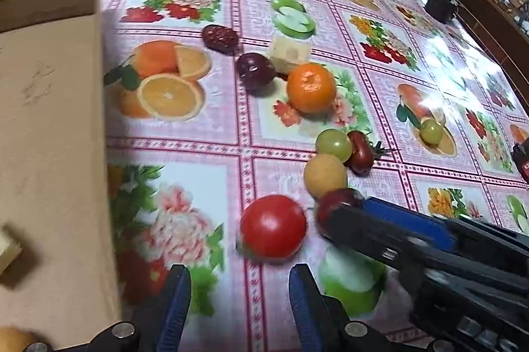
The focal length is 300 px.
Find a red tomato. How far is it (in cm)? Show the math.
Position in the image: (272, 225)
Endpoints: (273, 194), (273, 263)
Size in pixels = 263 − 194 = 69 px
Actual size ≈ 3.3 cm
Distance = focal length × actual size ÷ size in pixels = 300 × 3.3 ÷ 69 = 14.3 cm
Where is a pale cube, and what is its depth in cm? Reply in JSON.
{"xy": [291, 51], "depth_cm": 20.9}
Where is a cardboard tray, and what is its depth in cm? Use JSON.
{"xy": [10, 128], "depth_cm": 15.3}
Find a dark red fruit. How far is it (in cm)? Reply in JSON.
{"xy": [220, 36], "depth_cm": 21.7}
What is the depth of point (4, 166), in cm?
14.1
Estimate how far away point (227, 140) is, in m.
0.189
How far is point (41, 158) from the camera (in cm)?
15.0
